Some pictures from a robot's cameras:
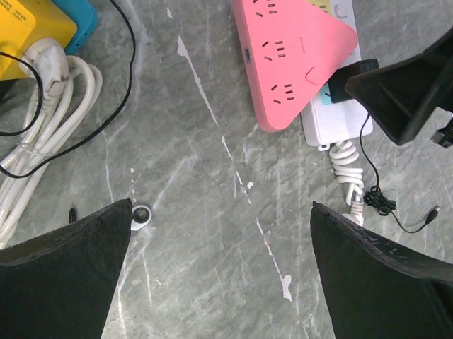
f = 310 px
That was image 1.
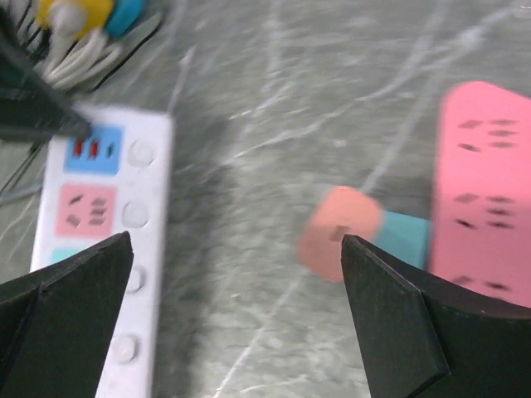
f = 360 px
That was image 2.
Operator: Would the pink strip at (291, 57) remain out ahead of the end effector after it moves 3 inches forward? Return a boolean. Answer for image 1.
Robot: true
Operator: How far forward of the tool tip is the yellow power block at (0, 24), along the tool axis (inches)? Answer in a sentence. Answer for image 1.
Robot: The forward distance from the fingertips along the tool axis to the yellow power block at (0, 24) is 5.2 inches.
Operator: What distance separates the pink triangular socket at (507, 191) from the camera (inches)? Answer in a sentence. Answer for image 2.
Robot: The pink triangular socket at (507, 191) appears at a camera distance of 6.8 inches.
